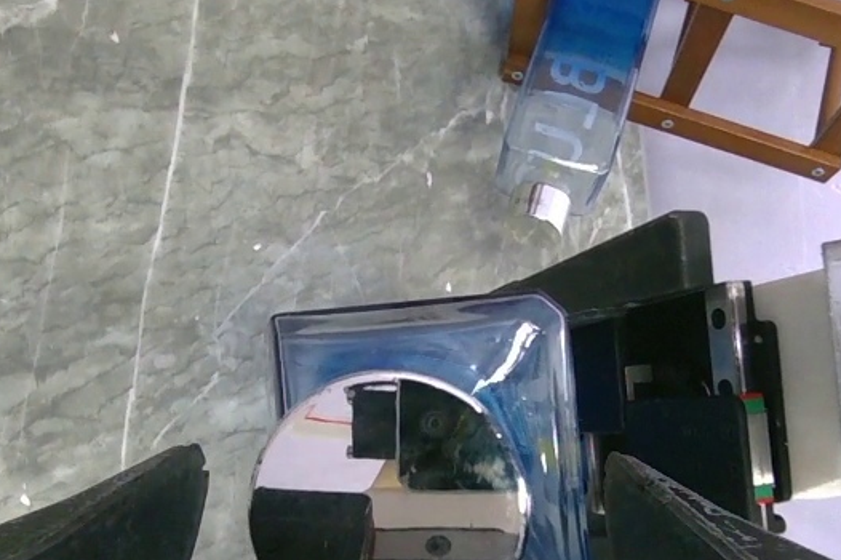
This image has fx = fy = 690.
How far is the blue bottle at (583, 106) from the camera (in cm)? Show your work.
Physical size: about 6.0 cm
Edges: (521, 89), (626, 119)
Size in pixels = sqrt((626 - 521)^2 + (119 - 89)^2) = 109 px
Distance from the camera = focal length * physical size / size in pixels = 690 * 6.0 / 109 = 38.0 cm
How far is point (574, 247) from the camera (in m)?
0.530
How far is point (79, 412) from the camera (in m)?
0.290
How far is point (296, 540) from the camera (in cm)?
9.1
